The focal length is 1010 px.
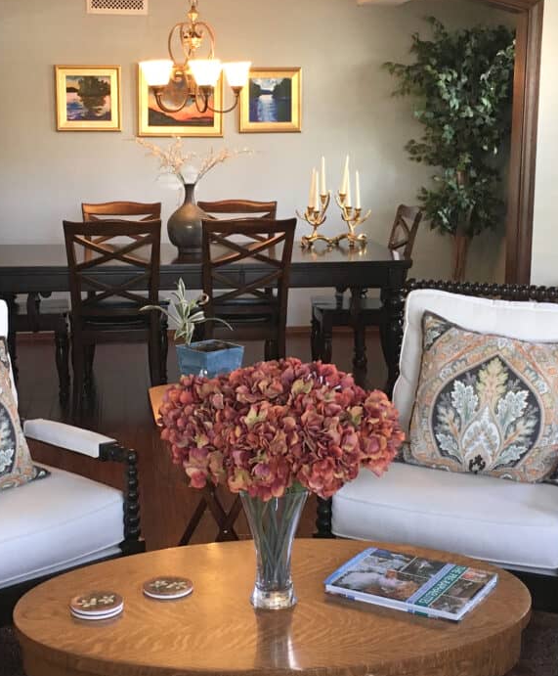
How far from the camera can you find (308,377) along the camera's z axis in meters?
1.92

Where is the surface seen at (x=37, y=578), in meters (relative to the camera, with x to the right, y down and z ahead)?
(-0.62, 0.62, 2.61)

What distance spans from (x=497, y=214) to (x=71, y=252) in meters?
3.30

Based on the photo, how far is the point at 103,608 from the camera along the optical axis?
202 cm

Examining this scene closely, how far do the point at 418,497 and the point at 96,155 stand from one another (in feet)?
16.6

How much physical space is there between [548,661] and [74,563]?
1.32 m

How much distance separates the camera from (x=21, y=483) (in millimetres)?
2859

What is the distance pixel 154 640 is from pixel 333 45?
604cm

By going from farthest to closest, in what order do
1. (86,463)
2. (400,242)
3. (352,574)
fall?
(400,242), (86,463), (352,574)

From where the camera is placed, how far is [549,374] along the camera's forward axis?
2.97m

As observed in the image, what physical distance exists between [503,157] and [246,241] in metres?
2.13

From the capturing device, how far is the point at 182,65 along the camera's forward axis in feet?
20.2

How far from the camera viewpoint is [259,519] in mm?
2018

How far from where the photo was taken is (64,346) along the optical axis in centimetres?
570

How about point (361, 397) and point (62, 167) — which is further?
point (62, 167)

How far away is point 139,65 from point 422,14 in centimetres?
208

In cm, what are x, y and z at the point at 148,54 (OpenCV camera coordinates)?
(-93, -202, 713)

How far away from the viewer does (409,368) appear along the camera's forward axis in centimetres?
329

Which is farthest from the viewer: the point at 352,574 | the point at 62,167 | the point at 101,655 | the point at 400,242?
the point at 62,167

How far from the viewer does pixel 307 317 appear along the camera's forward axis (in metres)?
7.69

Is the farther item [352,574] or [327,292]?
[327,292]

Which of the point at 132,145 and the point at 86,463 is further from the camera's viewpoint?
the point at 132,145

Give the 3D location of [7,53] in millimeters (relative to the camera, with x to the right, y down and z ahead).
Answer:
(-1914, -2004, 6997)
